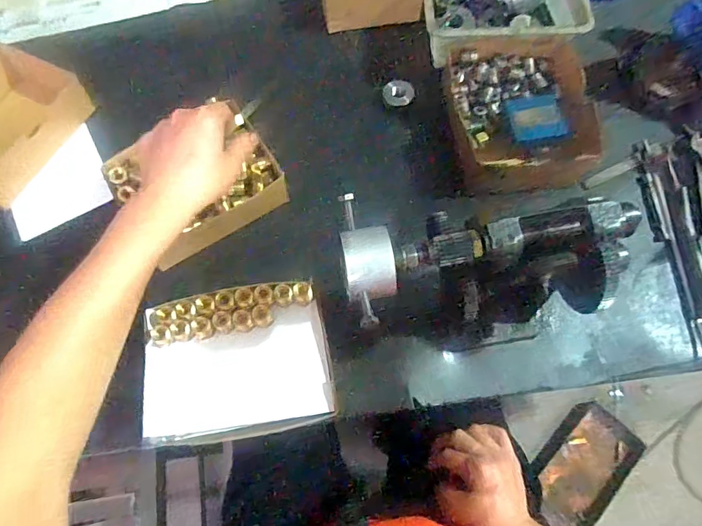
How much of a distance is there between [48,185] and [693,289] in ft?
2.27

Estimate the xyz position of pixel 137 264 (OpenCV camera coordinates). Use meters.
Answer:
(-0.151, 0.001, 0.317)

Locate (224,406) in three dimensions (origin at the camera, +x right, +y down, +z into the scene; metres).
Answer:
(-0.109, 0.123, 0.395)

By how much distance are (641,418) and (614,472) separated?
0.406 ft

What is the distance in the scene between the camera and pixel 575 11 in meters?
0.53

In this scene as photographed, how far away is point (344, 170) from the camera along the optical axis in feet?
1.87

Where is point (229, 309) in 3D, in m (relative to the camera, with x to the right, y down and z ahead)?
(-0.107, 0.040, 0.400)

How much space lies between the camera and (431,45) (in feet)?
1.77

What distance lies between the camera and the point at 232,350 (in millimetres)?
405

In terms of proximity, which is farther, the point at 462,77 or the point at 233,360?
the point at 462,77

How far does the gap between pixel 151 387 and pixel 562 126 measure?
18.62 inches

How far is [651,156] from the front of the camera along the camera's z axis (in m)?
0.53

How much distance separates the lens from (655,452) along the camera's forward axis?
0.97 metres

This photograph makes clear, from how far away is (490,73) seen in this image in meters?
0.54

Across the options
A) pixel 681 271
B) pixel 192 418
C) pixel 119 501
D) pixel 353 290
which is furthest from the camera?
pixel 119 501

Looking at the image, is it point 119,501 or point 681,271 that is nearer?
point 681,271

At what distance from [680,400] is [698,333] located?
2.165 feet

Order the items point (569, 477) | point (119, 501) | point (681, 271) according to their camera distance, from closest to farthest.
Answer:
point (681, 271) < point (119, 501) < point (569, 477)

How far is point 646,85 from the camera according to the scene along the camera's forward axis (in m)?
0.56

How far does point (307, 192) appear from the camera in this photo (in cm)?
57.5

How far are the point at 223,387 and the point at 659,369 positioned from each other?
0.41 m

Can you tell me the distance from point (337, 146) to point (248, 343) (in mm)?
283

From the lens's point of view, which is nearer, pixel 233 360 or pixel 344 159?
pixel 233 360
